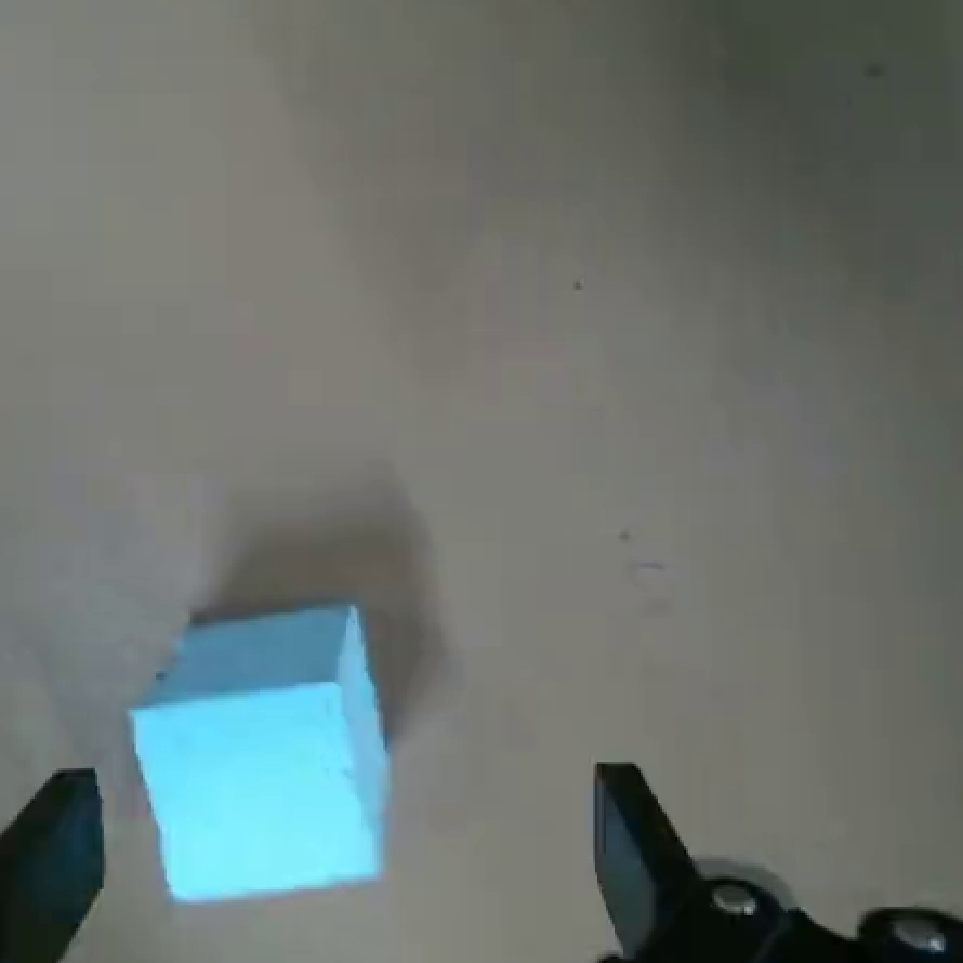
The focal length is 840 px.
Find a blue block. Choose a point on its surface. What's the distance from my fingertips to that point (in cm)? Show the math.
Where the fingertips would meet: at (355, 771), depth ~ 15.6 cm
Blue block: at (260, 732), depth ~ 22.7 cm
Forward = object depth - fingertip depth = 22.7 - 15.6 = 7.1 cm
Right of the fingertips ~ -2.9 cm
Down from the fingertips ~ 1.5 cm
Total distance = sqrt(forward**2 + right**2 + down**2) = sqrt(7.1**2 + (-2.9)**2 + 1.5**2) = 7.8 cm
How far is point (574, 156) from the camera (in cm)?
25.0
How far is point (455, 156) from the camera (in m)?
0.251
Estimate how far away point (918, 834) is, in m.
0.291
